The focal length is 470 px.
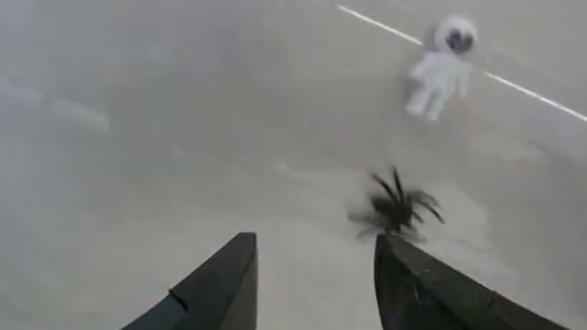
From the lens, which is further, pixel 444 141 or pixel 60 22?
pixel 444 141

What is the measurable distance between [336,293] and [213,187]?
0.220 feet

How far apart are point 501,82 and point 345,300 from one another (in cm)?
10.4

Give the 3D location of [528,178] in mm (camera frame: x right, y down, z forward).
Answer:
(93, 6, 186)

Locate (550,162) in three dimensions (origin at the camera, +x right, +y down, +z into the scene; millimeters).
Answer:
(101, -1, 185)

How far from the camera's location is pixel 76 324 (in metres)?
0.181

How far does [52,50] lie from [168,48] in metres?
0.038

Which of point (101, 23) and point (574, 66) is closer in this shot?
point (101, 23)

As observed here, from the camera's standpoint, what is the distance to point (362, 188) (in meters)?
0.179

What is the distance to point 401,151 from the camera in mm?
177

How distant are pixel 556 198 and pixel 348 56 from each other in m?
0.104

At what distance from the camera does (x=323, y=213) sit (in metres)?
0.180

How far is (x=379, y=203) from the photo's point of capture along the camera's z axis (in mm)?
181

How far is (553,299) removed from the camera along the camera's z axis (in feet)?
0.663

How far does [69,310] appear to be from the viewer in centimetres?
17.9

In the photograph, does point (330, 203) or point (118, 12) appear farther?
point (330, 203)

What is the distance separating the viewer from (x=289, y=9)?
6.31 inches
